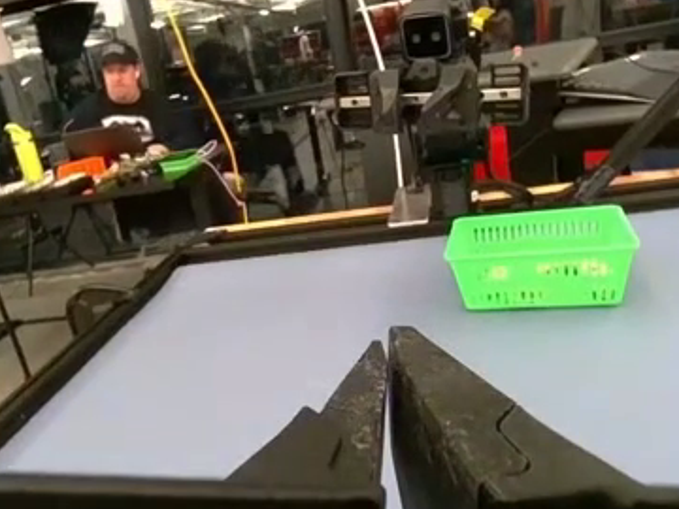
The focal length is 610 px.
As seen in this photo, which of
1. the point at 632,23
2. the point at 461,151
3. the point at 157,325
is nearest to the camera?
the point at 157,325

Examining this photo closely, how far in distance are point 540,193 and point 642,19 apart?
285.9cm

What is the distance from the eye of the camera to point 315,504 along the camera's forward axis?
35 mm

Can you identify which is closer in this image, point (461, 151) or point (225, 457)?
point (225, 457)

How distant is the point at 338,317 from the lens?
0.575m

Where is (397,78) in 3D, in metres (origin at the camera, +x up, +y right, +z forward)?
(0.163, 0.052, 0.566)

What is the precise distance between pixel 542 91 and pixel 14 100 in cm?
248.8

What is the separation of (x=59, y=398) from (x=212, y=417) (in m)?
0.164

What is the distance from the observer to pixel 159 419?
45.4cm

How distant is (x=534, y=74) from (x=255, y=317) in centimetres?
68.4

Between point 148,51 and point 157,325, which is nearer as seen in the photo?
point 157,325

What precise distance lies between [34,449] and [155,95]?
2.420 meters

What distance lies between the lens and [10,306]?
3305mm

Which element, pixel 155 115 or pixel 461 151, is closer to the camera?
pixel 461 151

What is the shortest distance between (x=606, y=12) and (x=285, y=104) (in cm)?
169.9

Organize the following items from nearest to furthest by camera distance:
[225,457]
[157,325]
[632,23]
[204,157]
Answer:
[225,457] < [157,325] < [204,157] < [632,23]

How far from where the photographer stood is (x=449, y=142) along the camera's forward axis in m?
0.703

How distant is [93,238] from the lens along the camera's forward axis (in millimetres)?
3740

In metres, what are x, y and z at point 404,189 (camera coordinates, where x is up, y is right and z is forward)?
(0.088, 0.086, 0.828)

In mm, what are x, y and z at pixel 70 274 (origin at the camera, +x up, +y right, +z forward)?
(-122, -1666, 3706)

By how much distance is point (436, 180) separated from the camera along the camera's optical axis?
744 millimetres

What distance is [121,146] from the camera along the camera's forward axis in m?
2.520

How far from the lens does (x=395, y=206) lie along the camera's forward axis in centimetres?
81.4
